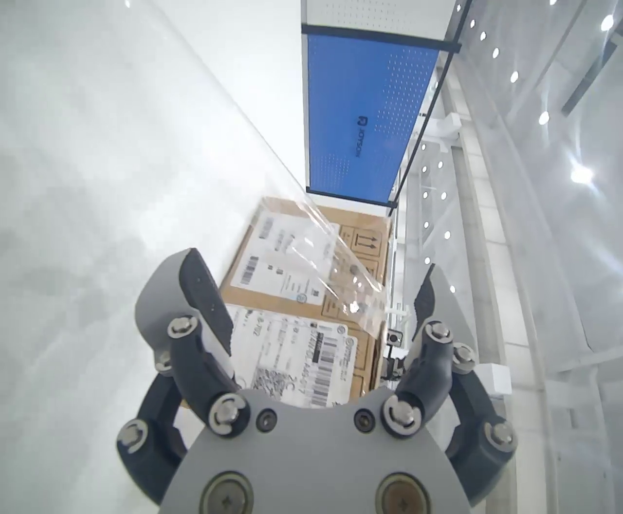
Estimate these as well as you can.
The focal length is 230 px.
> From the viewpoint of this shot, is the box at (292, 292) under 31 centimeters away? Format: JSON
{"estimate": true}
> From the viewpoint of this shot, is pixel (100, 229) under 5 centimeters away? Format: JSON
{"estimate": false}
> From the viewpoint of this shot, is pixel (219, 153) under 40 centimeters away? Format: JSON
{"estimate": true}
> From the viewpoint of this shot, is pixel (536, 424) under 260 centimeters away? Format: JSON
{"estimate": false}
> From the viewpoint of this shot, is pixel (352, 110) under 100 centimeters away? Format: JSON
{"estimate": false}
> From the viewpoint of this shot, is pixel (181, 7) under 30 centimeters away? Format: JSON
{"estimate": true}
